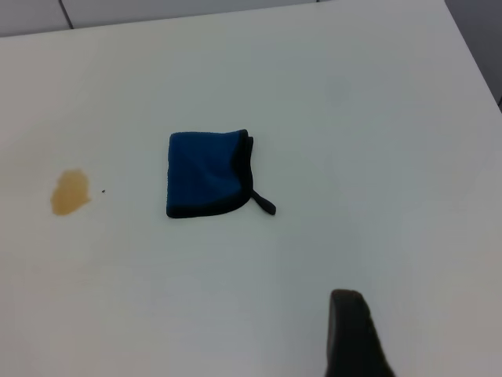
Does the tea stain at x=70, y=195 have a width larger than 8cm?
no
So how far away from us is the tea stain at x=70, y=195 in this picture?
60.3cm
